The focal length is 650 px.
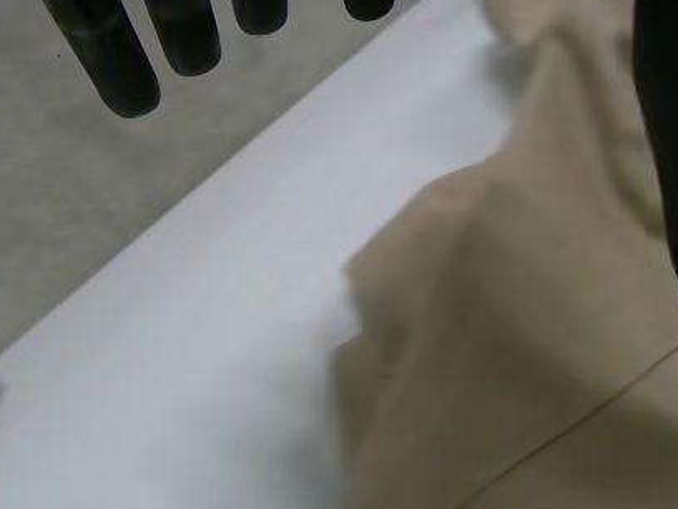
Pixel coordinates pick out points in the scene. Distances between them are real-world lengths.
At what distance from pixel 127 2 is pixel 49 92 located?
0.107 m

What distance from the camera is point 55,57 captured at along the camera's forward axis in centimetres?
55.4

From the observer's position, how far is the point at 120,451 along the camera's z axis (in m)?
0.283

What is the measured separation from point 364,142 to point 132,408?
22.6 cm

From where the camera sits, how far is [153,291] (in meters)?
0.437

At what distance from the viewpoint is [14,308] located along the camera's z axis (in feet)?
1.780

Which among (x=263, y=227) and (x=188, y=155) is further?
(x=188, y=155)

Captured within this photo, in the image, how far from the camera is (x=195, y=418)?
0.886 feet

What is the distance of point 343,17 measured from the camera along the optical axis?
724mm

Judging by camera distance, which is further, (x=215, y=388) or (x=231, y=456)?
(x=215, y=388)

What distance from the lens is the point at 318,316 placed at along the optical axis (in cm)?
28.0

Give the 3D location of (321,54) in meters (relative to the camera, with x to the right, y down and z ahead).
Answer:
(-0.018, -0.218, 0.710)

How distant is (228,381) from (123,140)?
0.376 metres

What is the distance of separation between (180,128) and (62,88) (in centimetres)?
10.6

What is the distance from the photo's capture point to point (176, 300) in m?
0.398

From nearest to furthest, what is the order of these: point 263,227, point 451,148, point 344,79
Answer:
point 451,148 → point 263,227 → point 344,79

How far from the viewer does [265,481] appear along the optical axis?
0.214m

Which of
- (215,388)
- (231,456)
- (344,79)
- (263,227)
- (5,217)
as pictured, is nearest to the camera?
(231,456)

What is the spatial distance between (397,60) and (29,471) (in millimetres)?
428

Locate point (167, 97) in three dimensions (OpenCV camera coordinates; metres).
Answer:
(-0.158, -0.145, 0.610)

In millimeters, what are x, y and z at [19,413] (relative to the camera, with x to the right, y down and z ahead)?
(-188, 94, 397)

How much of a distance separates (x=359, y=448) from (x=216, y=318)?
15.9cm
